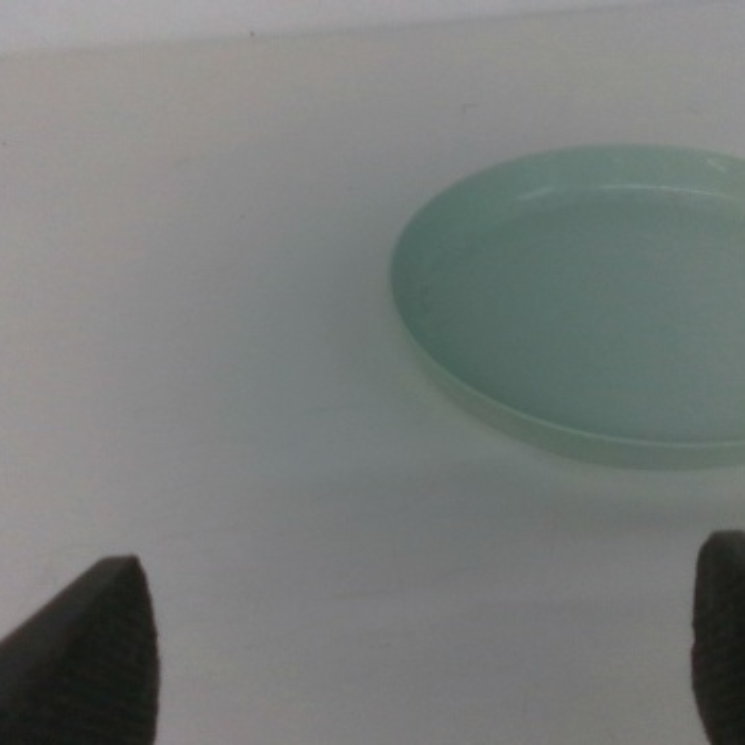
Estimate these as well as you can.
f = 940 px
Distance from the fingertips to the mint green bowl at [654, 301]: 26.5cm.
